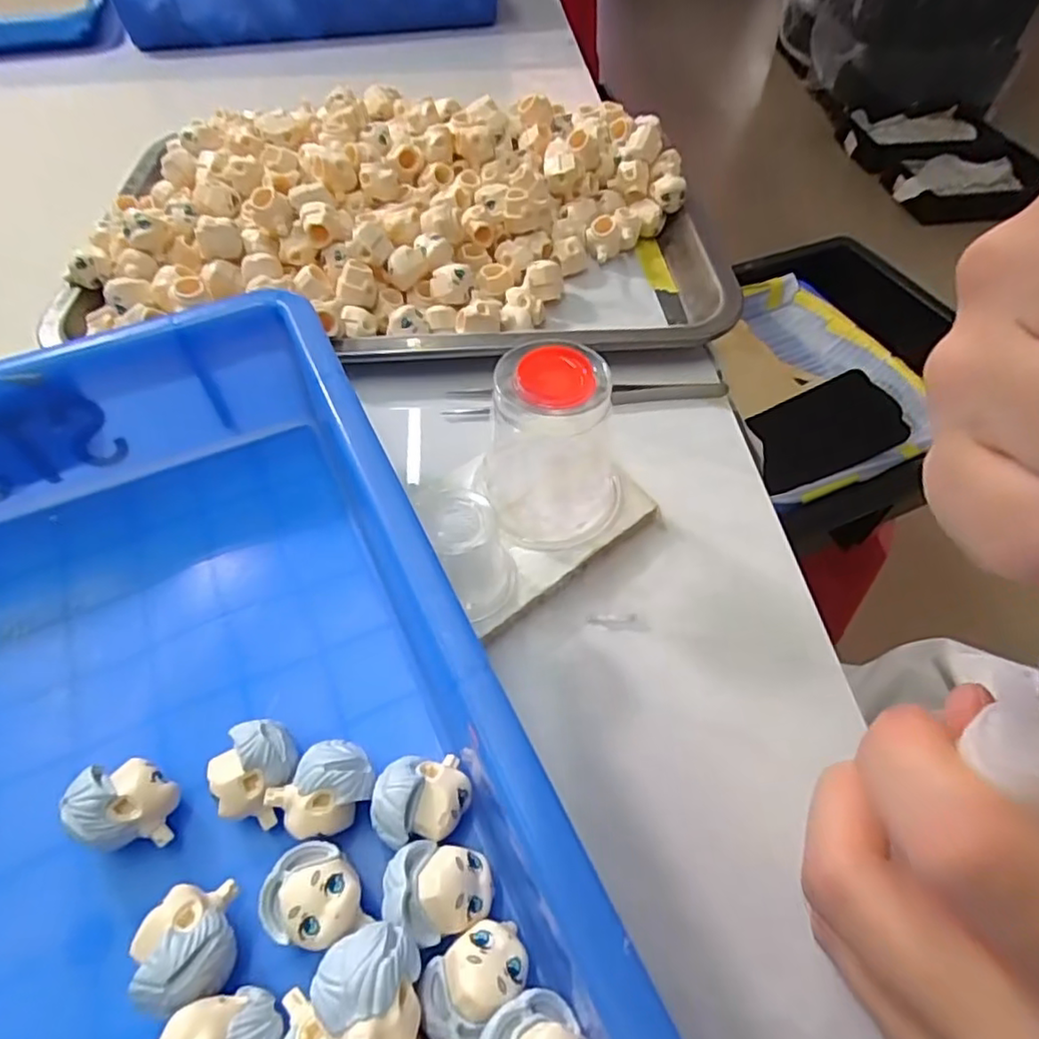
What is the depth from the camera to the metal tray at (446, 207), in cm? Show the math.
Edge pixels: (67, 267), (724, 267)
True size across the line of sight ≈ 36.8 cm
Size in the image = 724 − 67 = 657 px
Focal length ≈ 630 px
Depth = focal length × true size ÷ size in the image = 630 × 36.8 ÷ 657 = 35.3 cm
